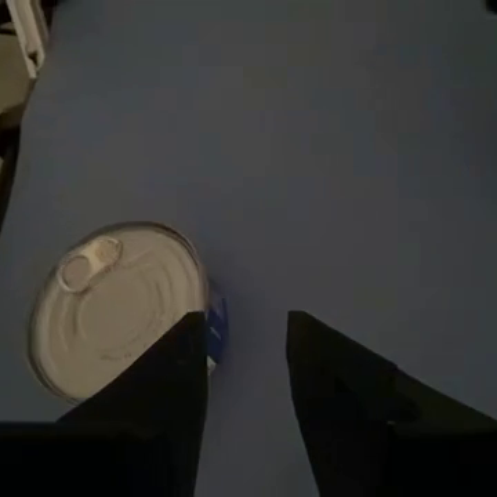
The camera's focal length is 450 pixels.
Operator: Give the distance from the end effector fingertips to the lid.
Robot: about 9.6 centimetres
